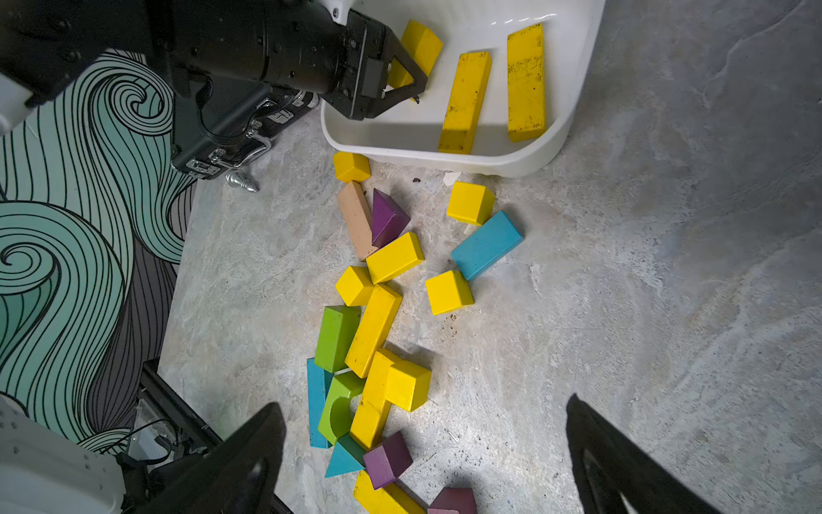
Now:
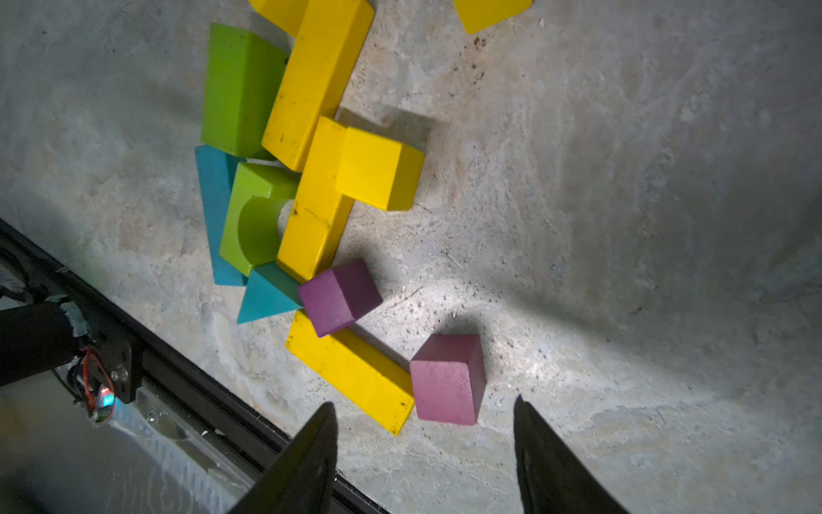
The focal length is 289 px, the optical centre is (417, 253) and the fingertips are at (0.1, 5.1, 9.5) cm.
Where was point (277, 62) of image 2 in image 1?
[356, 318]
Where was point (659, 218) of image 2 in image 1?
[554, 418]
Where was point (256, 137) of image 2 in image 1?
[342, 358]
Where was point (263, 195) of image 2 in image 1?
[345, 396]
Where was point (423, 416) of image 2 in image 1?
out of view
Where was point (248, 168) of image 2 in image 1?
[338, 379]
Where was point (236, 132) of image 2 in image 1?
[332, 360]
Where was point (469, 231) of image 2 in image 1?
[458, 418]
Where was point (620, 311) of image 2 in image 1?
[547, 475]
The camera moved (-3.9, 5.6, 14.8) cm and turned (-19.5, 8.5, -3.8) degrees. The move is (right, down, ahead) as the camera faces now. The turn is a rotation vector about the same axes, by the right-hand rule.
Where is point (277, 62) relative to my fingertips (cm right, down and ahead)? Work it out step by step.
In image 1: (356, 318)
Lens distortion: small, but non-square pixels can throw off triangulation
Depth ≈ 16.6 cm
Right of the camera ≈ -8.1 cm
Down from the camera ≈ -10.3 cm
From the fingertips = (right, down, depth) − fingertips = (-8.1, -10.3, 16.6) − (0.1, 5.1, 9.5) = (-8.2, -15.4, 7.1) cm
Between the fingers? no
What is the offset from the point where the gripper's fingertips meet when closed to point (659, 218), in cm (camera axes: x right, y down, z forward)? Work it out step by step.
In image 1: (554, 418)
Lens distortion: small
Corrected for the turn = (554, 418) rotated by (19.5, -8.5, 3.8) degrees = (486, 306)
Disparity in x = 486 − 659 = -173 px
Pixels from centre = 486 − 417 = 69 px
Depth = (focal length × move right − pixels from centre × move ahead) / disparity = (289 × (-3.9) − 69 × 14.8) / (-173) = (-1127.1 − 1021.2) / (-173) = -2148.3 / (-173) = 12.4 cm
Right of the camera = (x − centre x) × depth / focal length = (659 − 417) × 12.4 / 289 = 10.4 cm
Down from the camera = (y − centre y) × depth / focal length = (218 − 253) × 12.4 / 289 = -1.5 cm
From the fingertips = (right, down, depth) − fingertips = (10.4, -1.5, 12.4) − (0.1, 5.1, 9.5) = (10.3, -6.6, 2.9) cm
Between the fingers? no
